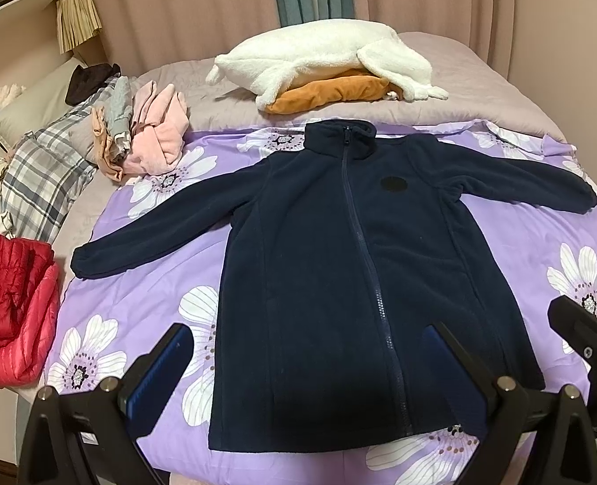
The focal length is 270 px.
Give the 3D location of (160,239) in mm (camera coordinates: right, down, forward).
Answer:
(-255, -6, 456)

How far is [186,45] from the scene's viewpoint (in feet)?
3.44

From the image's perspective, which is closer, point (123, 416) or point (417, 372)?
point (123, 416)

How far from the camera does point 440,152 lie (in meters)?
0.47

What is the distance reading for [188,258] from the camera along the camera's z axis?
0.44 meters

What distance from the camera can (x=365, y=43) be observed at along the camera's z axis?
1.753 ft

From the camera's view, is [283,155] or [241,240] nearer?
[241,240]

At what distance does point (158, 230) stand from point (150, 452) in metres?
0.39

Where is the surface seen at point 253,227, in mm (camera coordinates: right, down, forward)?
(-70, -23, 425)

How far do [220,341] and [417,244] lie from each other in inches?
12.05

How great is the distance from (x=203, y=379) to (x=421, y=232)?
1.219ft

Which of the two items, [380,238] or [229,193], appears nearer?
[380,238]

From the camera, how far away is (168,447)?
246 mm

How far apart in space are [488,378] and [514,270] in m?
0.37

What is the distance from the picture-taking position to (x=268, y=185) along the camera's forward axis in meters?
0.47

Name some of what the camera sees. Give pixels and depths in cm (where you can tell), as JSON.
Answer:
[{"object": "red quilted jacket", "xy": [5, 286]}, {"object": "pink garment", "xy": [157, 140], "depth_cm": 60.1}, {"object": "white fleece garment", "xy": [323, 59], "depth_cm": 53.3}, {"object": "navy fleece jacket", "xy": [345, 278], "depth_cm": 36.1}, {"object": "purple floral sheet", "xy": [531, 242], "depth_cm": 33.2}, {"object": "plaid pillow", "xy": [40, 180]}]

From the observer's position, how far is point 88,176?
737 mm

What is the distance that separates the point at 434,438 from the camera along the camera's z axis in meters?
0.21
